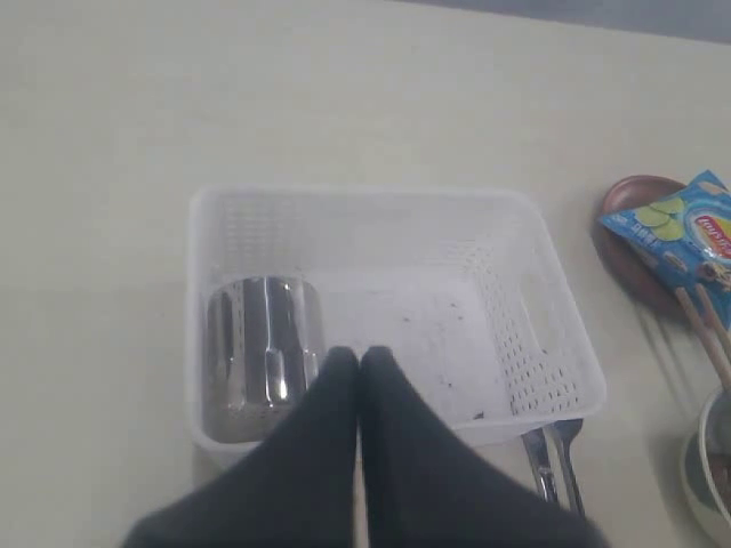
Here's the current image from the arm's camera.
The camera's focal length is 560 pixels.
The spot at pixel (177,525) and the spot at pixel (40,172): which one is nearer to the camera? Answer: spot at pixel (177,525)
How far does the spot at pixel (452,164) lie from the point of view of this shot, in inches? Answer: 19.9
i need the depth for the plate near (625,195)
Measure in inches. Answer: 20.7
